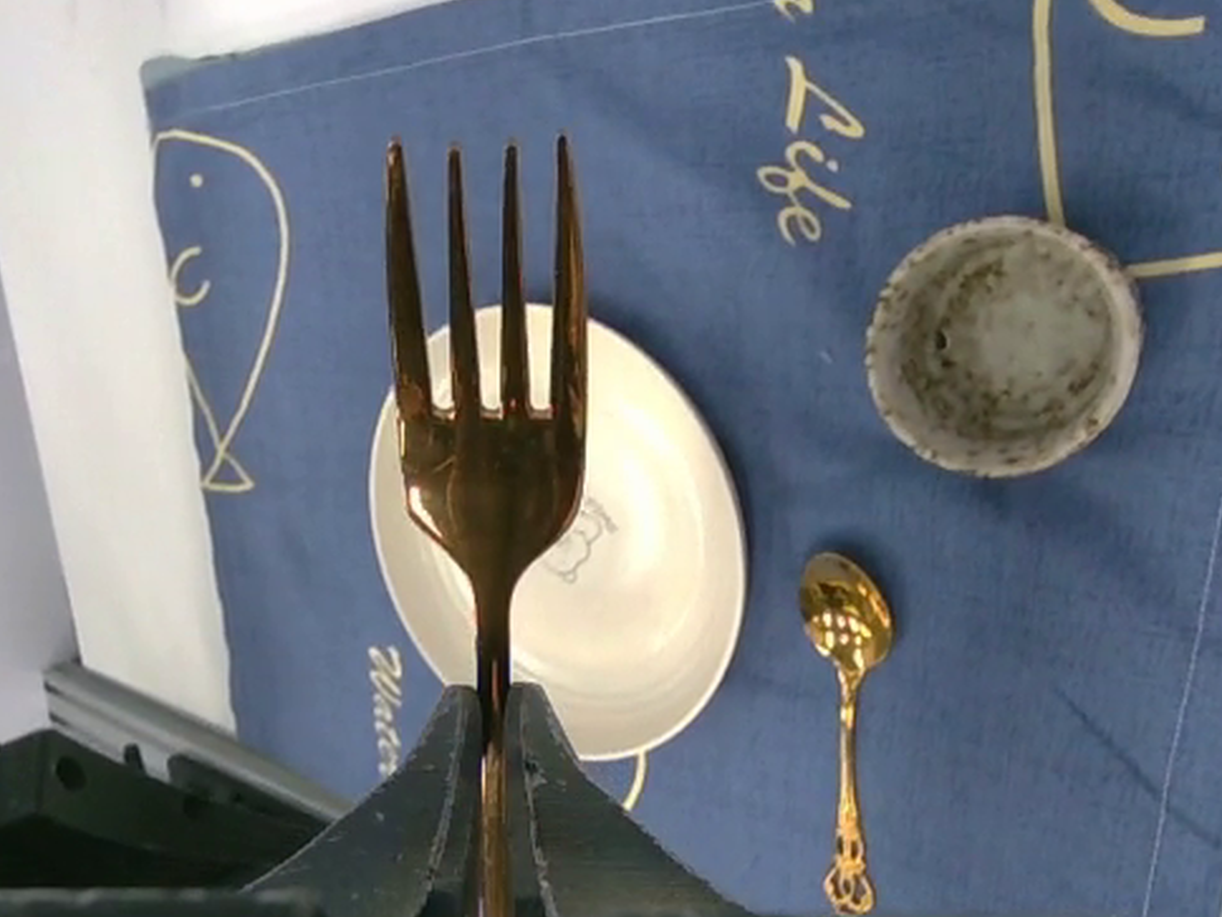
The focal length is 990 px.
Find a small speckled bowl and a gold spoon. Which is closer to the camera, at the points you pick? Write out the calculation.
Small speckled bowl: pixel (1003, 342), depth: about 30.3 cm
Gold spoon: pixel (844, 612), depth: about 35.2 cm
Compare the depths: 30.3 < 35.2
Answer: small speckled bowl
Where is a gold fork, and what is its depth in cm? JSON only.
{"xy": [491, 476], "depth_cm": 12.7}
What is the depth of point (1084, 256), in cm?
25.5
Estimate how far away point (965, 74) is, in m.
0.291
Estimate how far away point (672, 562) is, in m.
0.405
